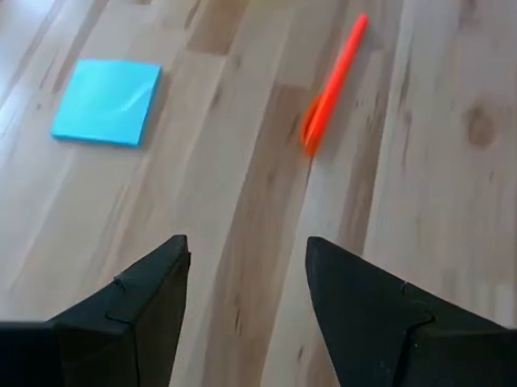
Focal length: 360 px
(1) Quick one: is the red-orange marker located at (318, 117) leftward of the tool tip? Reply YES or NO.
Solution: NO.
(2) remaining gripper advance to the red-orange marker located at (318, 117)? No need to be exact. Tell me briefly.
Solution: Approximately 0.17 meters.
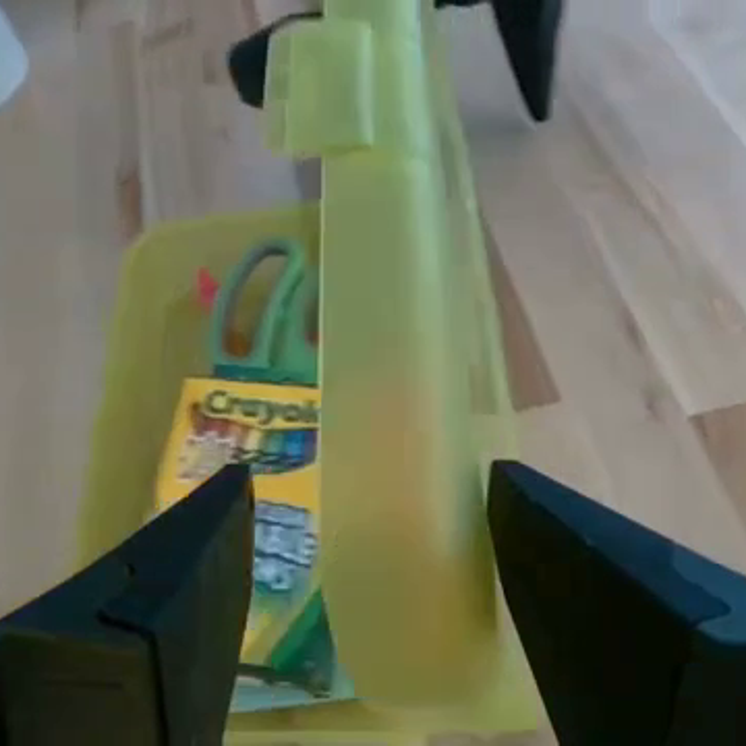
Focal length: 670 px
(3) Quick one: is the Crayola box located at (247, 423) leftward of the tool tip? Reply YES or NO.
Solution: YES.
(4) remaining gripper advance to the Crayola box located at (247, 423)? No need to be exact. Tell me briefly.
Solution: Approximately 0.12 meters.
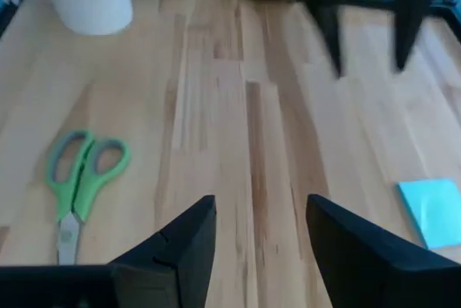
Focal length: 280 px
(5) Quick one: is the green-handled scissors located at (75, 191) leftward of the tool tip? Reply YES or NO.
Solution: YES.
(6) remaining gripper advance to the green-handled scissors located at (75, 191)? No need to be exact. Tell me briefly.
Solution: Approximately 0.14 meters.
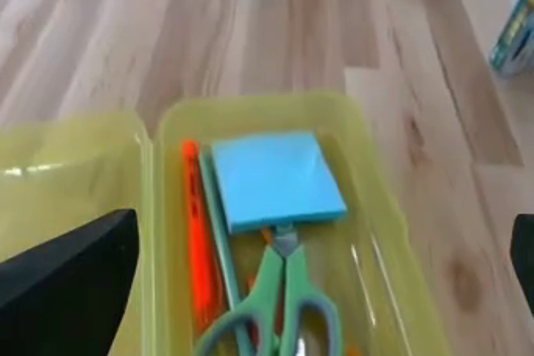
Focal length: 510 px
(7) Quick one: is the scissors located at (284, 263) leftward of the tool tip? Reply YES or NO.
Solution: YES.
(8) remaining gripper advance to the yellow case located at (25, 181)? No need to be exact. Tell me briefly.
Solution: Approximately 0.21 meters.
